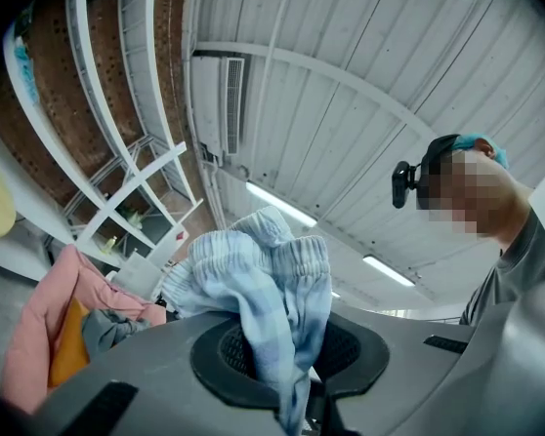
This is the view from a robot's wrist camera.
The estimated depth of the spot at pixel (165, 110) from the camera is 1.484 m.
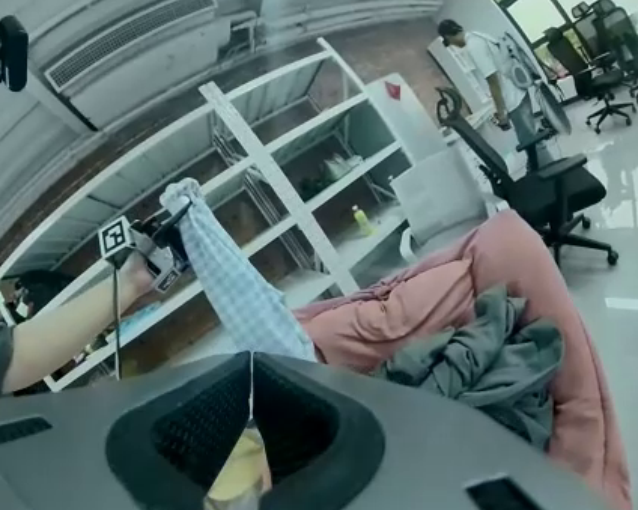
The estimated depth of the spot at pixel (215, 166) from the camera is 1.729 m.
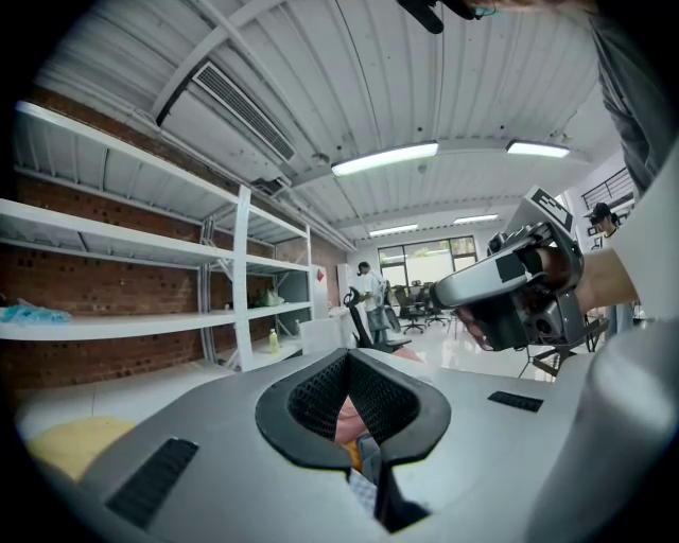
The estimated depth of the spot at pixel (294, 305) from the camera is 1.632 m.
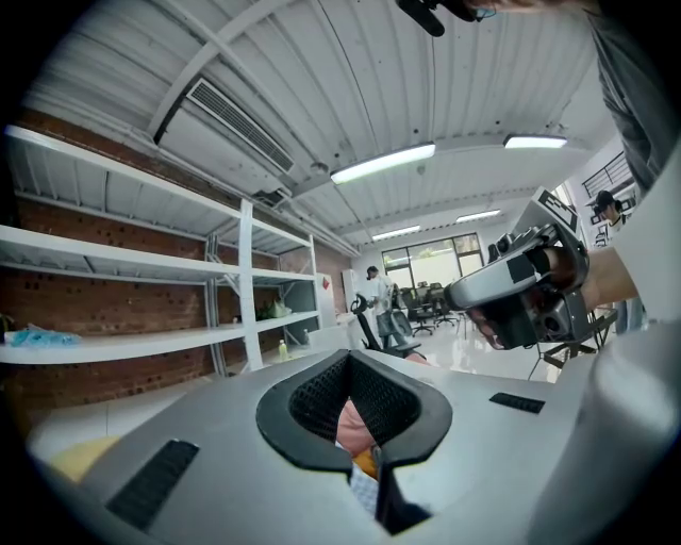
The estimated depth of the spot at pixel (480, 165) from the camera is 2.025 m.
